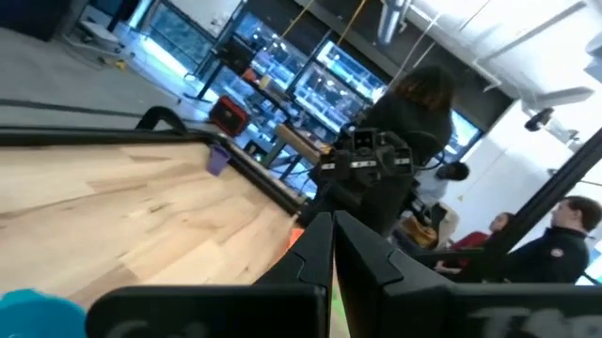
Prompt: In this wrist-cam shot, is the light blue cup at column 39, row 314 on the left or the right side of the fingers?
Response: Left

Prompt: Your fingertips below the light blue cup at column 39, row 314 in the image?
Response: No

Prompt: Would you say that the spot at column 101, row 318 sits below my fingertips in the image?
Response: Yes

